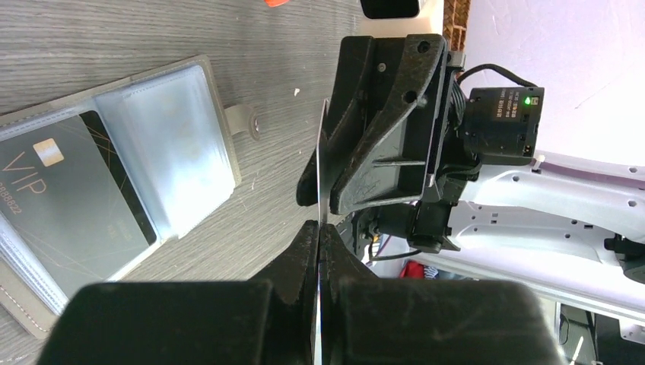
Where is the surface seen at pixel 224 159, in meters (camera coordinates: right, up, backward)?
(-0.072, 0.019, -0.244)

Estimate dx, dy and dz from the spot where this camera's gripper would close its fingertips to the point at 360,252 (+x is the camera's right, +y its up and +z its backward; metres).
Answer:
(0.066, -0.095, -0.401)

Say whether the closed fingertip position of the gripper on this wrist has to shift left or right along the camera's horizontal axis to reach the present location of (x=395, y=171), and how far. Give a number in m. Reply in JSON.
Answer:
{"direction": "right", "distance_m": 0.048}

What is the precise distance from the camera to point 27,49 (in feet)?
0.472

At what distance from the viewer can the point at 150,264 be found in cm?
21.7

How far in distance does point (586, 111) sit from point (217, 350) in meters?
0.835

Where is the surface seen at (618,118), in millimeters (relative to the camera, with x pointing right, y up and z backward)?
(573, 129, -628)

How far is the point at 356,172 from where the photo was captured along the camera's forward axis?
0.549ft

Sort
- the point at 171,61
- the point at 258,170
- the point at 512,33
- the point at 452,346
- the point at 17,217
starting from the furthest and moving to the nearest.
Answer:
the point at 512,33 → the point at 258,170 → the point at 171,61 → the point at 17,217 → the point at 452,346

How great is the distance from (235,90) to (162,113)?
7.7 centimetres

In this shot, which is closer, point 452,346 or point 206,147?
point 452,346

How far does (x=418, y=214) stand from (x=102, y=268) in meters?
0.461

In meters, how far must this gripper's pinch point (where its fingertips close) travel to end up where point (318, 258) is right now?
0.052

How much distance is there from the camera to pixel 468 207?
1.619 ft

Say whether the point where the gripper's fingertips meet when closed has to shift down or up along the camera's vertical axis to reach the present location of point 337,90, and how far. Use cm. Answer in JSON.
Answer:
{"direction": "up", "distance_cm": 7.7}

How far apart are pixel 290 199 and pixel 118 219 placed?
19.2 centimetres

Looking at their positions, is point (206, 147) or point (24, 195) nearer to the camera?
point (24, 195)

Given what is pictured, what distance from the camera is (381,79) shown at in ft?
0.664

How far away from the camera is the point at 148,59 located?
0.629 ft

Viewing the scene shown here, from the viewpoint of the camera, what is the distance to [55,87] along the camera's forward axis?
6.11 inches

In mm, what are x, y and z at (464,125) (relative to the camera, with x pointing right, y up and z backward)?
(118, 49, -271)

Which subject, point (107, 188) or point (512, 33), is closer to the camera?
point (107, 188)

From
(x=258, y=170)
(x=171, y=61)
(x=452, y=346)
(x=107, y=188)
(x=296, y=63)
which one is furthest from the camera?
(x=296, y=63)

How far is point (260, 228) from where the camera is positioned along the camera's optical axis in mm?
318

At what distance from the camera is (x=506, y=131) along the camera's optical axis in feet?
0.824

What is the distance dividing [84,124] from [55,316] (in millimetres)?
100

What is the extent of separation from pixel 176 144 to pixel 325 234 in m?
0.132
